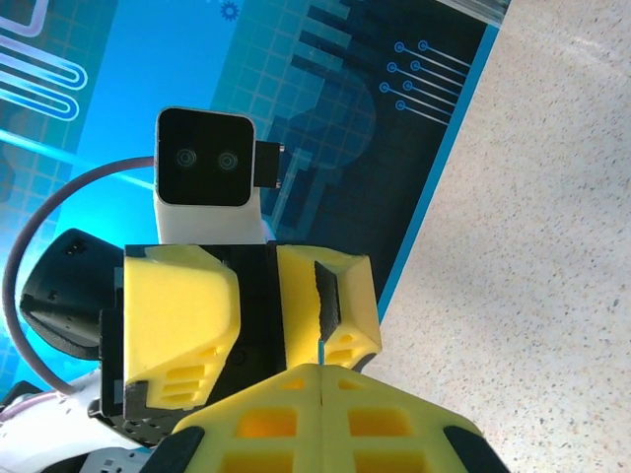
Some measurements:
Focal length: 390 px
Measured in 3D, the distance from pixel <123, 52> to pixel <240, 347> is 66.5 cm.
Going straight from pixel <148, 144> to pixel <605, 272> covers 66.5 cm.
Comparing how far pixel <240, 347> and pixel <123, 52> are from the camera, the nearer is pixel <240, 347>.
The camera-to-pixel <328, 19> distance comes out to 66.3 cm.
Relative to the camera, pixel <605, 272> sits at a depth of 28.4 cm.
